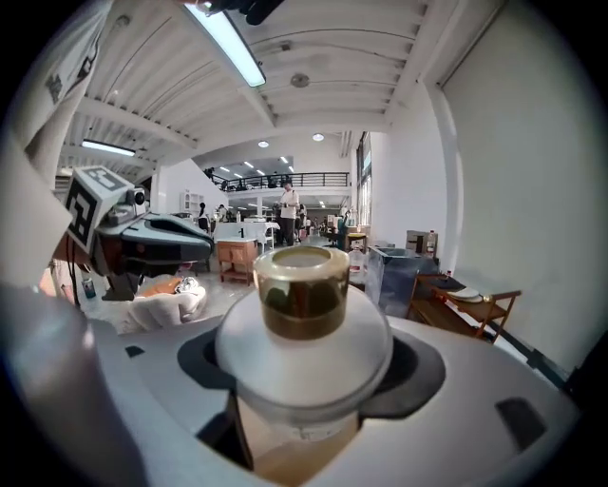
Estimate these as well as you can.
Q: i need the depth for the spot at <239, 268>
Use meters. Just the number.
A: 2.625
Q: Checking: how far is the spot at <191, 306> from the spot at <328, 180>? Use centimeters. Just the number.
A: 652.7
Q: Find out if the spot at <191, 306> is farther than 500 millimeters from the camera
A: Yes.
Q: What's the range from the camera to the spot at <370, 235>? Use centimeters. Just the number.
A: 345.6
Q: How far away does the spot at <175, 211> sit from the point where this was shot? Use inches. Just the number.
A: 158.5
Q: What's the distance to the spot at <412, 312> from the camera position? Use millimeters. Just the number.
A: 1045
